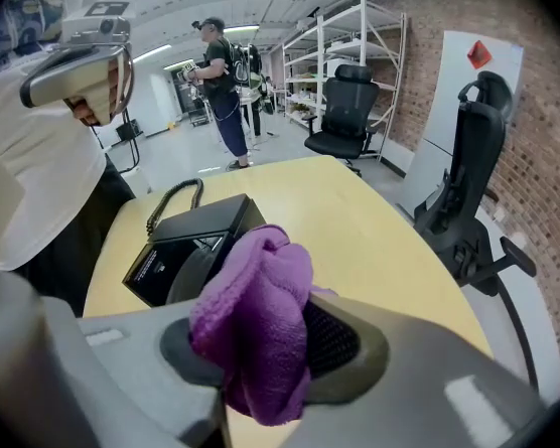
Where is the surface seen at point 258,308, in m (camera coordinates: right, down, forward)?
(-0.010, 0.042, 0.069)

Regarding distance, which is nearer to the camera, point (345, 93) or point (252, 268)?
point (252, 268)

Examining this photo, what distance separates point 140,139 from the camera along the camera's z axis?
3936mm

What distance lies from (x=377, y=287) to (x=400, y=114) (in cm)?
224.2

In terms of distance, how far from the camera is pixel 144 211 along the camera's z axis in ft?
0.910

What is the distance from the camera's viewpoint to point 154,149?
2822 mm

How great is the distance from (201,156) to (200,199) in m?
2.477

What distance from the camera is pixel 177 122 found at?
422.0 centimetres

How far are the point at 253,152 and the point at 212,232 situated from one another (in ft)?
7.608

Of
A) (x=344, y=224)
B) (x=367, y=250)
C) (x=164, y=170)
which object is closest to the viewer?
(x=367, y=250)

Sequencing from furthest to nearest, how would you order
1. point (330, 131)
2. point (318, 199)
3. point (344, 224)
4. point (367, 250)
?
point (330, 131)
point (318, 199)
point (344, 224)
point (367, 250)

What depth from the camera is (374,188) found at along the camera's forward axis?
1.449 meters

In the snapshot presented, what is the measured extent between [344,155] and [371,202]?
1031mm

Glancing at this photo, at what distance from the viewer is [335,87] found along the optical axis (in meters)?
1.096

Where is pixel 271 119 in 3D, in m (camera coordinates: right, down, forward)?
(-0.206, -2.715, 3.460)

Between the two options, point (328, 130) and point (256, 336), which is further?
point (328, 130)

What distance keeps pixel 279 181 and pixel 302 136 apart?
2665 millimetres

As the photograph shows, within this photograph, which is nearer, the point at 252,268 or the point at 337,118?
the point at 252,268

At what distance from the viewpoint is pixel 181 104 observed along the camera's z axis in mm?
4209

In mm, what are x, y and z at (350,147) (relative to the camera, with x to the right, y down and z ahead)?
(600, -647, 1150)

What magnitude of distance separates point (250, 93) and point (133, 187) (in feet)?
7.192

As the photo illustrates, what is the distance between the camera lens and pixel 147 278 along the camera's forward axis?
0.405 ft

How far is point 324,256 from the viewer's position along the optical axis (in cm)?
20.6
